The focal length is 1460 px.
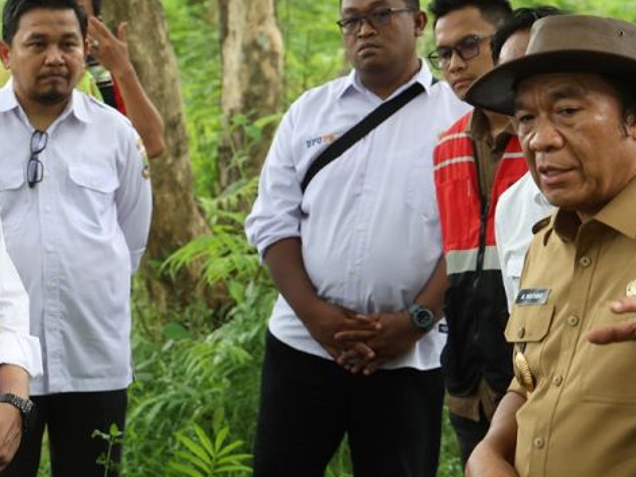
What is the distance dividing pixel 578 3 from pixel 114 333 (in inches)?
357

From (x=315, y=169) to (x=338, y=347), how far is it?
0.65 metres

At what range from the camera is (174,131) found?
773cm

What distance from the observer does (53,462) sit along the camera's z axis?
199 inches

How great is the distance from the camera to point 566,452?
9.33 feet

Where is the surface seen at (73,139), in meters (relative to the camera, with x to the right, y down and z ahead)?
(-0.86, -0.35, 5.10)

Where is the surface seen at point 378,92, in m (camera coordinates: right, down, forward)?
(0.21, -0.50, 5.07)

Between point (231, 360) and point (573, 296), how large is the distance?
401cm

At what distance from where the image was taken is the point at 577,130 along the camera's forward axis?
2856 millimetres

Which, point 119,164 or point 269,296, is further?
point 269,296

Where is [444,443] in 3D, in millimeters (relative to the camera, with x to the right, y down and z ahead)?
(610, 994, 7173)

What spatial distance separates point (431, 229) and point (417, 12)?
2.42 ft

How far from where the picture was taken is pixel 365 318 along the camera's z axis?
15.6 ft

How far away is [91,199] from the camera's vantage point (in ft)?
16.7

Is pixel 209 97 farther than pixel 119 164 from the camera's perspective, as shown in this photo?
Yes

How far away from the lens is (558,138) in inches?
112

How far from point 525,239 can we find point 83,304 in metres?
1.67

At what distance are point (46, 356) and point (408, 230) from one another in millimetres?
1300

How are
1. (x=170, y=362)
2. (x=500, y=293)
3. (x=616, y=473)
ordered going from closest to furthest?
1. (x=616, y=473)
2. (x=500, y=293)
3. (x=170, y=362)

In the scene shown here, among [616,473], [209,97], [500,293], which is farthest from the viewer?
[209,97]

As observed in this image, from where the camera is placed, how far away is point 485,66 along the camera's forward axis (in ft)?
15.7

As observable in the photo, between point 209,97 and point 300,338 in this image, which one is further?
point 209,97

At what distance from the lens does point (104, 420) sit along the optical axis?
5.10 m
